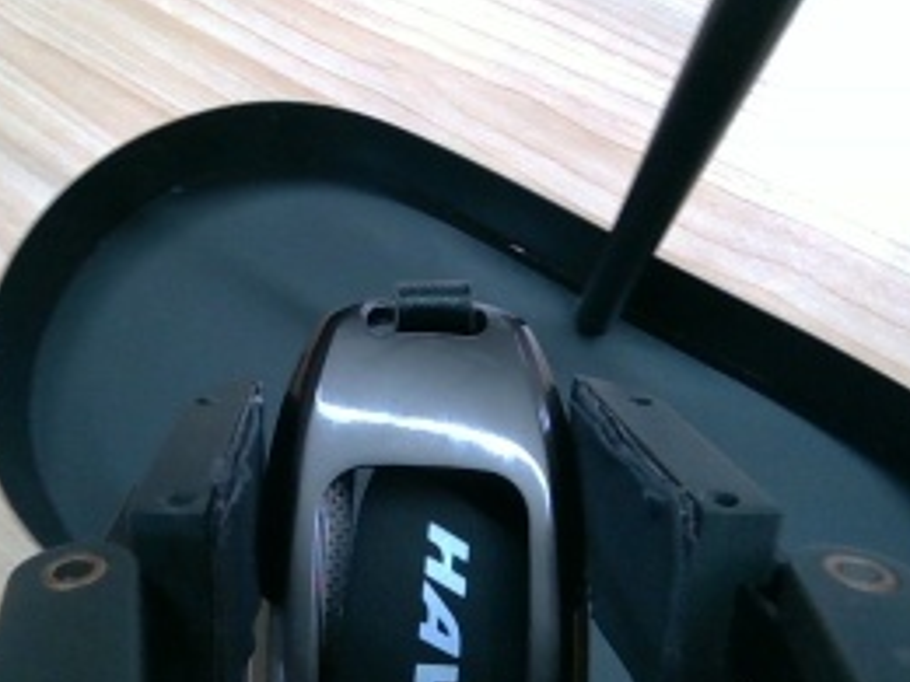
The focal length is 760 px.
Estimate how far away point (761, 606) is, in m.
0.067
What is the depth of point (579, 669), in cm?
8.7
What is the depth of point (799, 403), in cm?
21.2
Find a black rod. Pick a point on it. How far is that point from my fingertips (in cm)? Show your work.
Where the fingertips would meet: pixel (412, 438), depth ≈ 11.2 cm
Black rod: pixel (670, 162), depth ≈ 15.1 cm
Forward = object depth - fingertip depth = 15.1 - 11.2 = 3.9 cm
Right of the fingertips ≈ 5.4 cm
Down from the fingertips ≈ -5.3 cm
Straight-line distance = √(forward² + right² + down²) = √(3.9² + 5.4² + (-5.3)²) = 8.5 cm
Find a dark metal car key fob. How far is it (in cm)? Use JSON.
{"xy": [421, 627], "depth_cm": 8.3}
